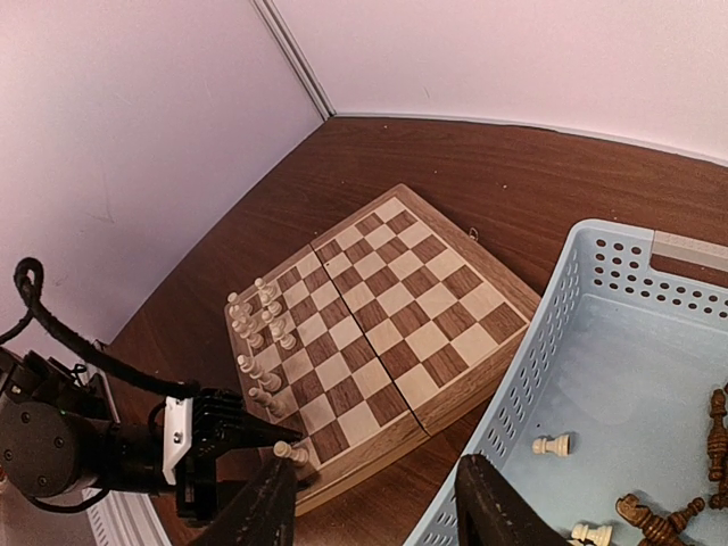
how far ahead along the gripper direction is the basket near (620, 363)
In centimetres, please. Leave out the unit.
14.6
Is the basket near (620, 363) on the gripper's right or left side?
right
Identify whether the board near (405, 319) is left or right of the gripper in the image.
right
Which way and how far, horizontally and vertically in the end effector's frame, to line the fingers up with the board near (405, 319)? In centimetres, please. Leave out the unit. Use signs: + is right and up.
[3.1, -9.6]
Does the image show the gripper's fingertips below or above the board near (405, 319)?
below
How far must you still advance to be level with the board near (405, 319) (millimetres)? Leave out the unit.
243
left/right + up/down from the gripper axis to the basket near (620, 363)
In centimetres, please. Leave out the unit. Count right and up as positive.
[20.0, -8.6]
